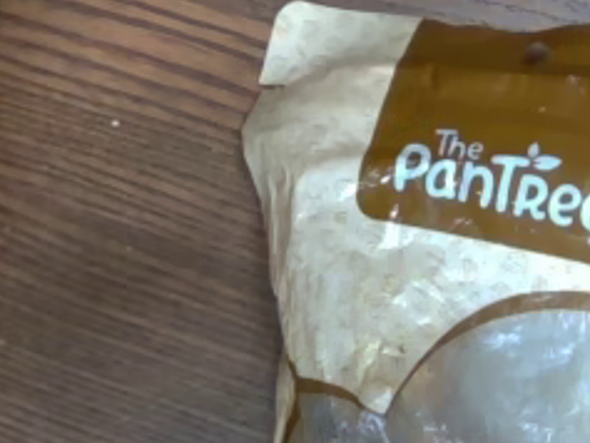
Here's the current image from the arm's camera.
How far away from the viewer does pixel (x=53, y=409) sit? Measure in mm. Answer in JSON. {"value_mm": 256}
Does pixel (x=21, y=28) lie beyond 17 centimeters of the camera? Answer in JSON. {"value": true}
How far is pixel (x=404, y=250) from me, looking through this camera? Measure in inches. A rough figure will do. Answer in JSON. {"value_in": 8}
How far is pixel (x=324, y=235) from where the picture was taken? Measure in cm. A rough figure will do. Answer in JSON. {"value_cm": 21}
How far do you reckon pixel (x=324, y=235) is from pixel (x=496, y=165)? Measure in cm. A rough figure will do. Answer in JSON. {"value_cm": 5}
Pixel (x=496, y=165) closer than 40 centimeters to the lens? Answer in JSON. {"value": true}
